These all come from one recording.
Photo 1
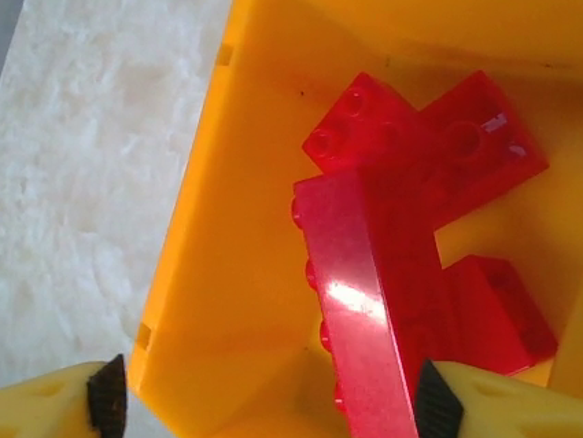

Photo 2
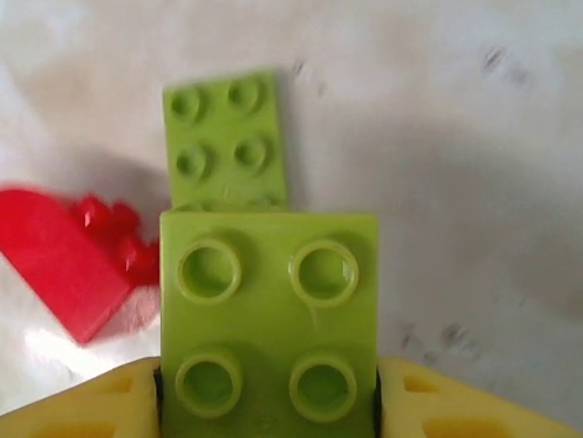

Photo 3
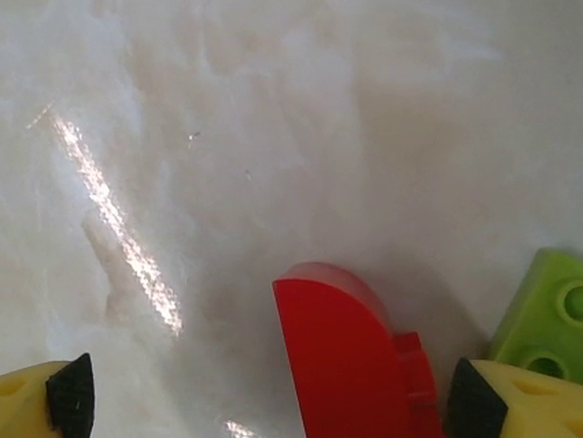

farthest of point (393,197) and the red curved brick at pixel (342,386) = Point (393,197)
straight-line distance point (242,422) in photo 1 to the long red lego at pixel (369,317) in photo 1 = 3.6 in
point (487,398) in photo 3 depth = 3.2 in
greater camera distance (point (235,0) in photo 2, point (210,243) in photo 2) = Point (235,0) in photo 2
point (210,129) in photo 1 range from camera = 6.2 in
